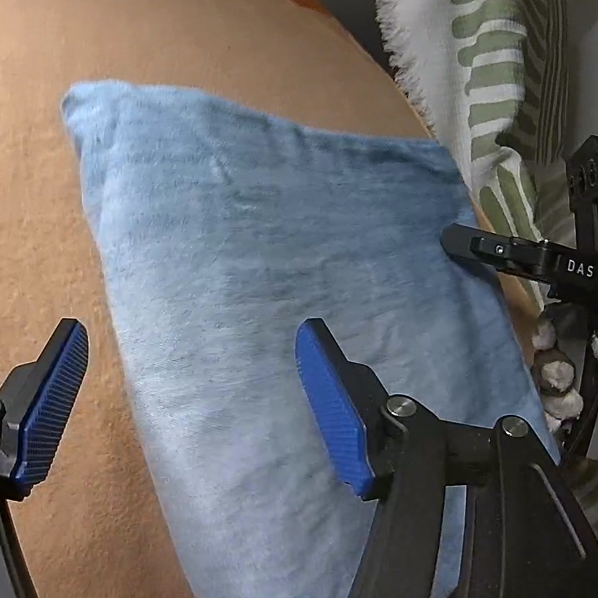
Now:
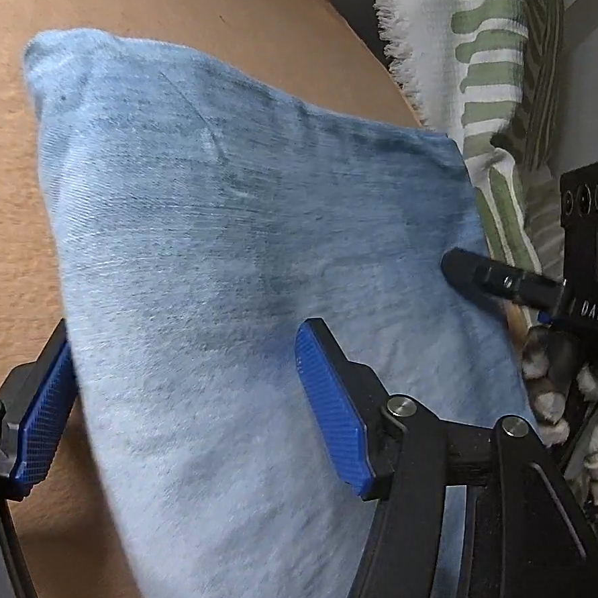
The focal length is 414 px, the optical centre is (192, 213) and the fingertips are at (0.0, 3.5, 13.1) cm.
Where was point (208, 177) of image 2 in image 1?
[216, 195]
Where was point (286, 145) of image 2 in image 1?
[284, 162]
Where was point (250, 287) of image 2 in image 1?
[254, 279]
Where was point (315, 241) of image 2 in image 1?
[312, 241]
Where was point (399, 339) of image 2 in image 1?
[392, 325]
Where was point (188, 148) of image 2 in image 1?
[199, 173]
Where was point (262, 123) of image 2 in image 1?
[262, 146]
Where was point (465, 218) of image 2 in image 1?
[459, 217]
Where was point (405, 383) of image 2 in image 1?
[398, 365]
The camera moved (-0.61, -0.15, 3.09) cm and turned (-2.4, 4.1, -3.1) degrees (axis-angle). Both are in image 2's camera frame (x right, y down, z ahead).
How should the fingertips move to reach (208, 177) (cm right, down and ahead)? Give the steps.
Same point in image 1: (216, 195)
Lens distortion: small
Corrected for the turn = (216, 195) rotated by (2.4, -4.1, 3.1) degrees = (188, 178)
Disparity in x = 188 − 208 = -20 px
Pixels from centre = 188 − 192 = -4 px
Depth = (focal length × move right − pixels from centre × move ahead) / disparity = (414 × (-0.61) − (-4) × 3.09) / (-20) = (-252.54 − (-12.36)) / (-20) = -240.18 / (-20) = 12.0 cm
Right of the camera = (x − centre x) × depth / focal length = (208 − 192) × 12.0 / 414 = 0.5 cm
Down from the camera = (y − centre y) × depth / focal length = (177 − 213) × 12.0 / 414 = -1.0 cm
From the fingertips = (right, down, depth) − fingertips = (0.5, -1.0, 12.0) − (0.0, 3.5, 13.1) = (0.5, -4.5, -1.1) cm
Between the fingers? no
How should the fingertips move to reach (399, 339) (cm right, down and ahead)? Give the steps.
Same point in image 1: (392, 325)
Lens distortion: noticeable, but triangulation still works here
Corrected for the turn = (392, 325) rotated by (2.4, -4.1, 3.1) degrees = (349, 313)
Disparity in x = 349 − 399 = -50 px
Pixels from centre = 349 − 192 = 157 px
Depth = (focal length × move right − pixels from centre × move ahead) / disparity = (414 × (-0.61) − 157 × 3.09) / (-50) = (-252.54 − 485.13) / (-50) = -737.67 / (-50) = 14.8 cm
Right of the camera ≈ 8.4 cm
Down from the camera ≈ 5.1 cm
From the fingertips = (right, down, depth) − fingertips = (8.4, 5.1, 14.8) − (0.0, 3.5, 13.1) = (8.4, 1.6, 1.7) cm
Between the fingers? no
